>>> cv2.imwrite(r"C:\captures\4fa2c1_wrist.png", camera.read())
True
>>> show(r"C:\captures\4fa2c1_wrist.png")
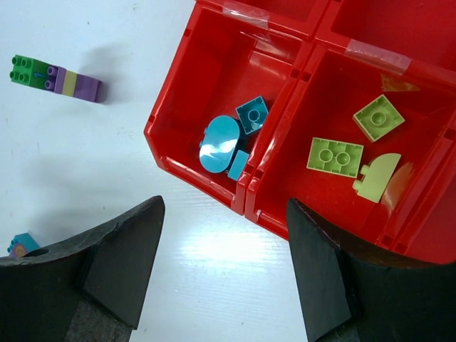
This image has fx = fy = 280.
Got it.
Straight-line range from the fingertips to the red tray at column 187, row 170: 6.4 in.
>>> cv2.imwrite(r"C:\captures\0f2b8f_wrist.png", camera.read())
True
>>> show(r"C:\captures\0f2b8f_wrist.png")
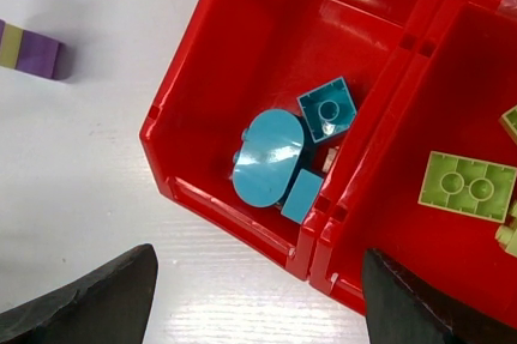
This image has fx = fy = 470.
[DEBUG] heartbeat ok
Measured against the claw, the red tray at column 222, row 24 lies left.
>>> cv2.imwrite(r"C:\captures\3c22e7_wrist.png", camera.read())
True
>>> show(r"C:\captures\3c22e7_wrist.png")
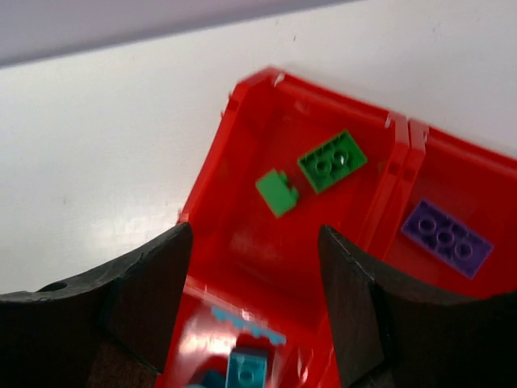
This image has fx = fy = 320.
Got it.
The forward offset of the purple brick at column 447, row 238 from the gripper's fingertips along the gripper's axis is 1.9 in.
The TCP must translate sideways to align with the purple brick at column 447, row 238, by 5.7 in right.
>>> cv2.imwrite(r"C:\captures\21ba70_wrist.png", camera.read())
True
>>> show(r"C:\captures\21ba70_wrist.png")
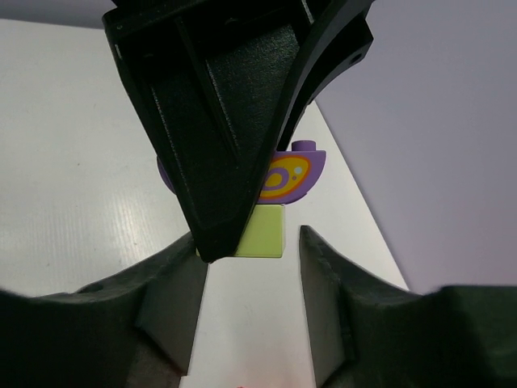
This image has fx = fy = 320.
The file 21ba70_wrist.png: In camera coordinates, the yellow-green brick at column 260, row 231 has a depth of 4.5 in.
